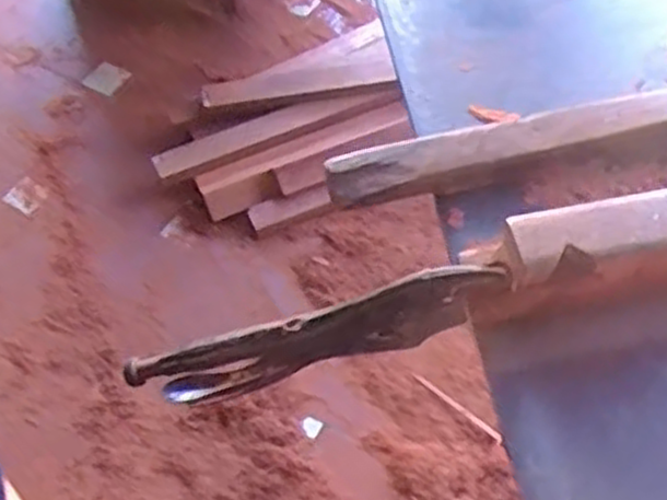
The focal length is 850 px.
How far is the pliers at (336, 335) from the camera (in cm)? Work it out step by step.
Edges: (132, 387), (506, 271)
Actual span parallel to the image plane ~ 22.6 cm
Apparent span = sqrt((506 - 132)**2 + (387 - 271)**2) = 392 px
Depth = focal length * actual span / apparent span = 850 * 22.6 / 392 = 49.0 cm
